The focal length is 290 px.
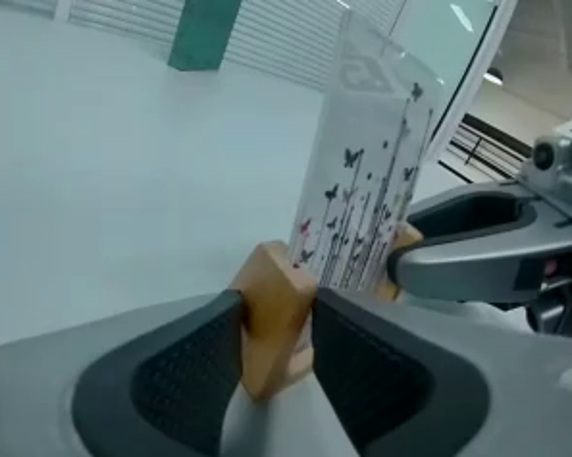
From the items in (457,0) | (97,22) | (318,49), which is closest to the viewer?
(97,22)

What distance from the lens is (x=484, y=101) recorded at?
4.496m

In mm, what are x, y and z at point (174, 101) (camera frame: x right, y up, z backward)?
(-156, 169, -357)

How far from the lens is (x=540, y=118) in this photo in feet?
12.964

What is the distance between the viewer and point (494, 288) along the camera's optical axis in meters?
0.126

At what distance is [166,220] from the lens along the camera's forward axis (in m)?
0.192

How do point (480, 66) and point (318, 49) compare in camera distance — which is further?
point (480, 66)

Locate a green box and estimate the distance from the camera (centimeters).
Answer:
(207, 10), 44.7 centimeters

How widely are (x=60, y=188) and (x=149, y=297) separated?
0.331 ft

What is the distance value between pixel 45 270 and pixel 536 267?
0.234 m

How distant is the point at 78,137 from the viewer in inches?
8.30

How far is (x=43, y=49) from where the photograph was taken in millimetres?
308

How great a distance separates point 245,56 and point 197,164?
681 millimetres

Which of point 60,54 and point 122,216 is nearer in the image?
point 122,216

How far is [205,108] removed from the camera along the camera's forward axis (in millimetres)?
380

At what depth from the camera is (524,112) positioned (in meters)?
4.133

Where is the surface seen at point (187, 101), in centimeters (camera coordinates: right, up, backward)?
(-14.3, 17.7, -37.4)

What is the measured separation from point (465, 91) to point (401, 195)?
2009 mm
